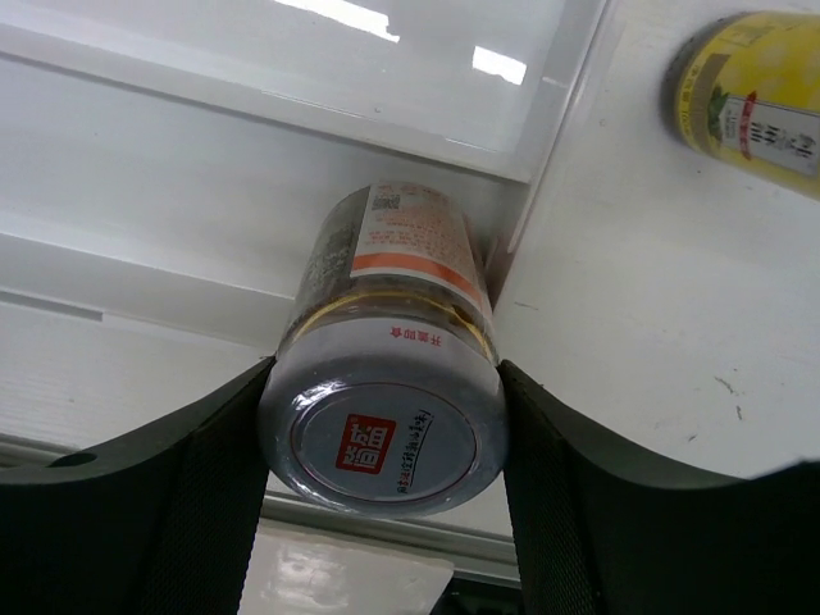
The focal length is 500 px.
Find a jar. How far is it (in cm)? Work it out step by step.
Pixel: (382, 417)
Edges: (272, 368), (490, 335)
Size in the image = sqrt((490 - 272)^2 + (368 - 335)^2) = 220 px
Actual size: about 5.3 cm
Distance from the camera = focal length * actual size / size in the image = 500 * 5.3 / 220 = 12.0 cm
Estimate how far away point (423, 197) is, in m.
0.176
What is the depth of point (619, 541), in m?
0.061
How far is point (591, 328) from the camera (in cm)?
23.1
